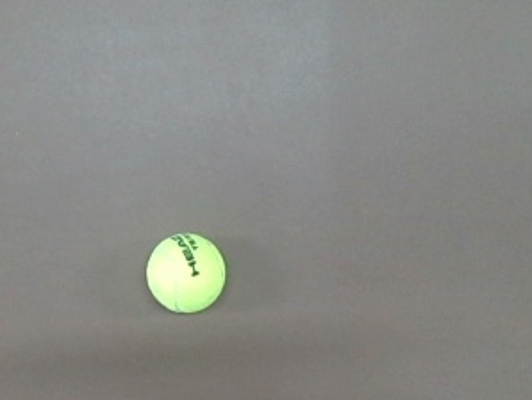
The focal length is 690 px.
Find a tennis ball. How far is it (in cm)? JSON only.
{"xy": [186, 263], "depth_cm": 55.6}
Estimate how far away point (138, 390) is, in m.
0.630
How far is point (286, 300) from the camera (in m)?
0.619
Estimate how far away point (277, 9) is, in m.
0.584
